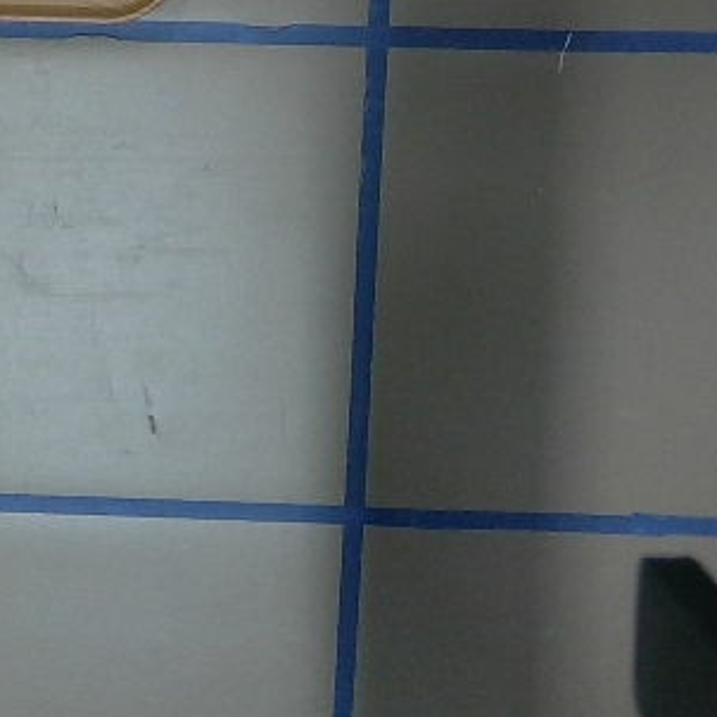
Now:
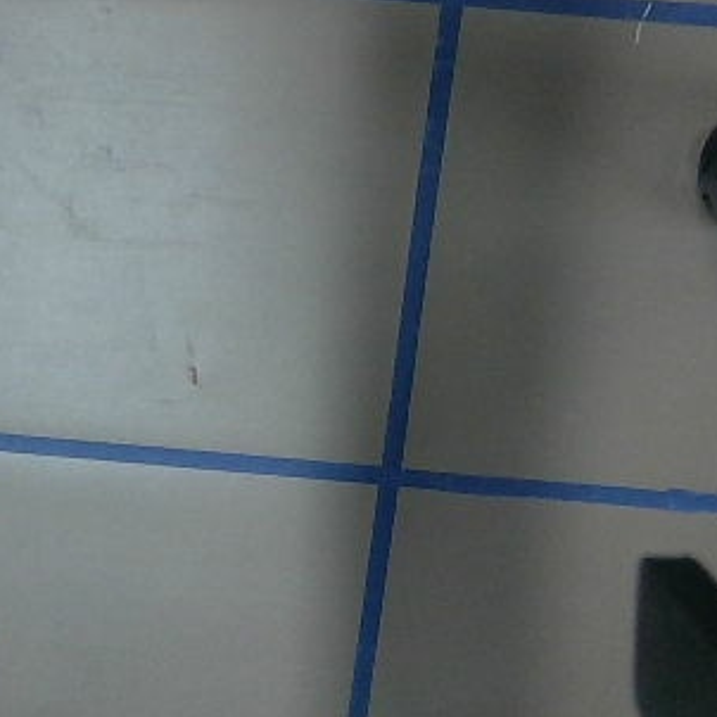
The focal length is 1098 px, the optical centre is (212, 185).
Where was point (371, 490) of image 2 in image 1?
[336, 530]
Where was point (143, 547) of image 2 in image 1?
[114, 599]
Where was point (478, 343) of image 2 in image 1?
[430, 377]
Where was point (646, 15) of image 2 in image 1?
[568, 46]
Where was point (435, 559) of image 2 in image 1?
[405, 596]
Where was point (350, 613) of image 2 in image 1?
[324, 656]
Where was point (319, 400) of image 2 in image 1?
[277, 442]
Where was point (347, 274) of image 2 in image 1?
[296, 315]
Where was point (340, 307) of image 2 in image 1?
[291, 349]
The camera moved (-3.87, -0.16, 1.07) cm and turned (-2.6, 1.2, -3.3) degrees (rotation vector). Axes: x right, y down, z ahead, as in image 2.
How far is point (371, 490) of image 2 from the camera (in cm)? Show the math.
Match in image 1: (336, 530)
Lens distortion: small
With the camera's turn undone = (336, 530) rotated by (2.6, -1.2, 3.3) degrees = (293, 481)
Disparity in x = 293 − 371 = -78 px
Pixels from centre = 293 − 212 = 81 px
Depth = (focal length × move right − pixels from centre × move ahead) / disparity = (1098 × (-3.87) − 81 × 1.07) / (-78) = (-4249.26 − 86.67) / (-78) = -4335.93 / (-78) = 55.6 cm
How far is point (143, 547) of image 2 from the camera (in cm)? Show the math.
Match in image 1: (114, 599)
Lens distortion: small
With the camera's turn undone = (114, 599) rotated by (2.6, -1.2, 3.3) degrees = (71, 537)
Disparity in x = 71 − 143 = -72 px
Pixels from centre = 71 − 212 = -141 px
Depth = (focal length × move right − pixels from centre × move ahead) / disparity = (1098 × (-3.87) − (-141) × 1.07) / (-72) = (-4249.26 − (-150.87)) / (-72) = -4098.39 / (-72) = 56.9 cm
